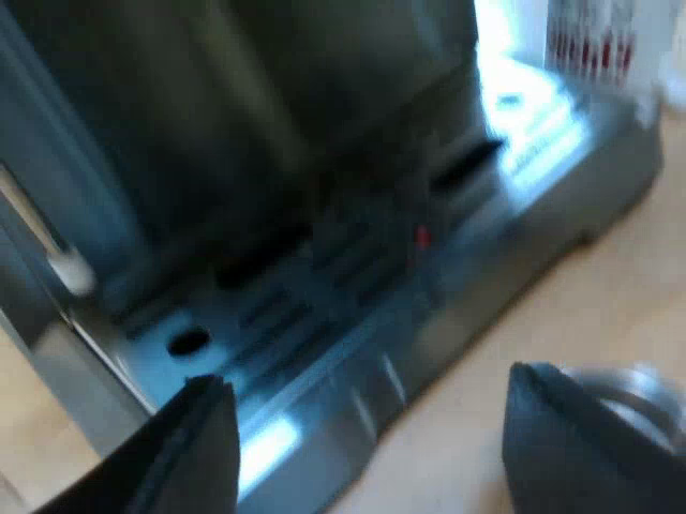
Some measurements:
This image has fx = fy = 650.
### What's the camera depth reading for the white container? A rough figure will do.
~16 inches

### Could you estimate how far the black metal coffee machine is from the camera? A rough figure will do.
~13 inches

